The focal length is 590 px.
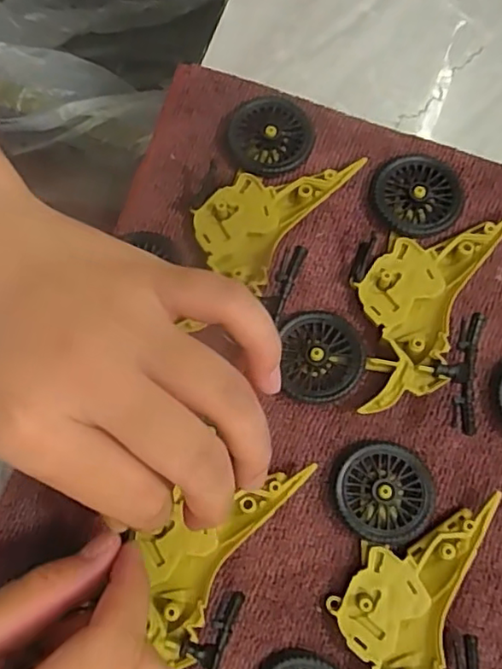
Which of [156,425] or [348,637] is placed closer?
[156,425]

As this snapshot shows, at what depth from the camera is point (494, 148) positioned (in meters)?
0.27

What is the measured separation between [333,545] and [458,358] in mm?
88

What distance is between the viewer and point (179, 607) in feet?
0.70

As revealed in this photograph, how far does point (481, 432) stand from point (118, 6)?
26.74 inches

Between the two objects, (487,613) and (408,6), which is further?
(408,6)

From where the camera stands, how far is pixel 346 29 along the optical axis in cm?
28.7

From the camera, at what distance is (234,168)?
0.26m

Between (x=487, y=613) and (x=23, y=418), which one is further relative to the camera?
(x=487, y=613)

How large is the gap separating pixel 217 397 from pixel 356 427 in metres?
0.10

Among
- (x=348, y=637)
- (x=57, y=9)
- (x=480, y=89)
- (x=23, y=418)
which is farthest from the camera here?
(x=57, y=9)

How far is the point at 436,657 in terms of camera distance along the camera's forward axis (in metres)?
0.21

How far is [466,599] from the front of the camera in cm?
22.8

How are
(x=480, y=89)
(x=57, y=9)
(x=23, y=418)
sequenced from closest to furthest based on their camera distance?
(x=23, y=418), (x=480, y=89), (x=57, y=9)

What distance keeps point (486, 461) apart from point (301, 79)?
18.8 centimetres

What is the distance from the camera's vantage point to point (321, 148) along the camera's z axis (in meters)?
0.27

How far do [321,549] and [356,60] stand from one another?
0.22 meters

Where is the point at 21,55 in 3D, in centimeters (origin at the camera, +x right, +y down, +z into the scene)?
(-15.6, -19.0, 40.0)

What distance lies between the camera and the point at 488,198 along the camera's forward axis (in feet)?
0.86

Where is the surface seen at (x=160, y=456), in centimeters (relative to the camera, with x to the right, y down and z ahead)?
(-2.4, 3.3, 15.7)

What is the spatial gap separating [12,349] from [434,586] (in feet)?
0.57

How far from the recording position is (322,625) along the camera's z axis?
225 mm

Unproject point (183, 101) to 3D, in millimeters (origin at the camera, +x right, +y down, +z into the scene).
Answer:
(-30, -104, 265)
